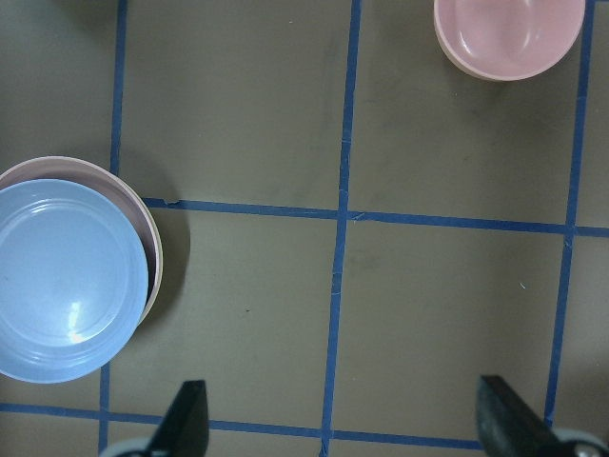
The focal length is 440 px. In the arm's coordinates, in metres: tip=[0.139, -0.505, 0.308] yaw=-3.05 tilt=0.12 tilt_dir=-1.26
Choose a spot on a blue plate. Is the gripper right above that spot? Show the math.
Blue plate: pixel (74, 270)
Where the gripper would land: (326, 283)
Gap right in the picture ≈ -0.272 m
Gap up in the picture ≈ 0.019 m
Picture right, in the arm's axes = (cos(yaw), sin(yaw)) = (cos(-3.05), sin(-3.05)) = (-0.996, -0.091)
Picture up, in the arm's axes = (-sin(yaw), cos(yaw)) = (0.091, -0.996)
Move = gap right × picture right + gap up × picture up = -0.272 × (-0.996, -0.091) + 0.019 × (0.091, -0.996) = (0.273, 0.006) m
New position = tip + move = (0.139, -0.505) + (0.273, 0.006) = (0.412, -0.499) m
Distance to move = √(0.273² + 0.006²) = 0.273 m
Lined up (within 0.02 m)? 0.273 ≥ 0.02, so no
